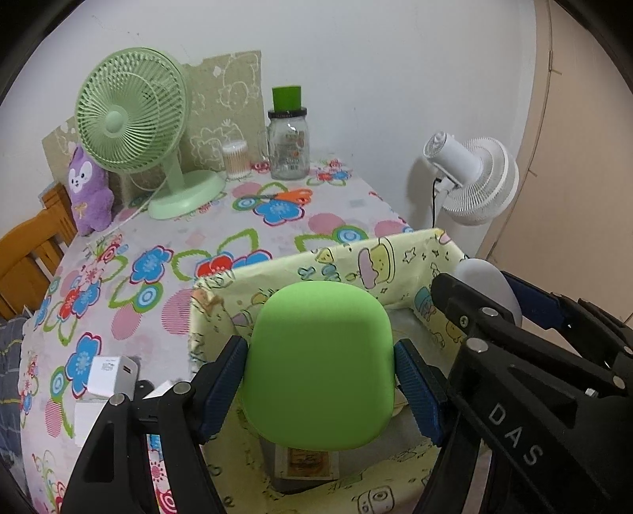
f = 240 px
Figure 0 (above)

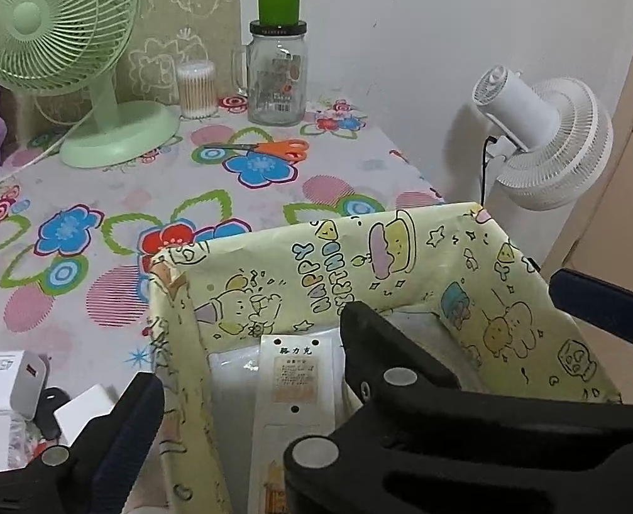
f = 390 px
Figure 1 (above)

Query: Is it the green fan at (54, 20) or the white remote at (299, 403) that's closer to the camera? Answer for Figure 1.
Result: The white remote.
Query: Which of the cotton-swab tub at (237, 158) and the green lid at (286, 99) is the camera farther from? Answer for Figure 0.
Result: The cotton-swab tub.
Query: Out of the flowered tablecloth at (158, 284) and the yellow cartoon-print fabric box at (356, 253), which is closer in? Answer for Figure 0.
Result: The yellow cartoon-print fabric box.
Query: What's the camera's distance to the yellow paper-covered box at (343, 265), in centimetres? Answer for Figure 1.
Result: 21.8 centimeters.
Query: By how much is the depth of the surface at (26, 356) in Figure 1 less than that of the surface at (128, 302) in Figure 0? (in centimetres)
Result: 5.3 centimeters.
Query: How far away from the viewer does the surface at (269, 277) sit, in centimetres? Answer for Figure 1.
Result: 20.4 centimeters.
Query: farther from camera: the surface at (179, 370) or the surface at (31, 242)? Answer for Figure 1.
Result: The surface at (31, 242).
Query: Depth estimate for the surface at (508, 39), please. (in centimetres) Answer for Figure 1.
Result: 64.7 centimeters.
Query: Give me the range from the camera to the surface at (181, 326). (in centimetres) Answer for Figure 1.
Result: 17.4 centimeters.
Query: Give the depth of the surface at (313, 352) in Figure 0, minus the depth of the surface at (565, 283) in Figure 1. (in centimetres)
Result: -3.3 centimeters.
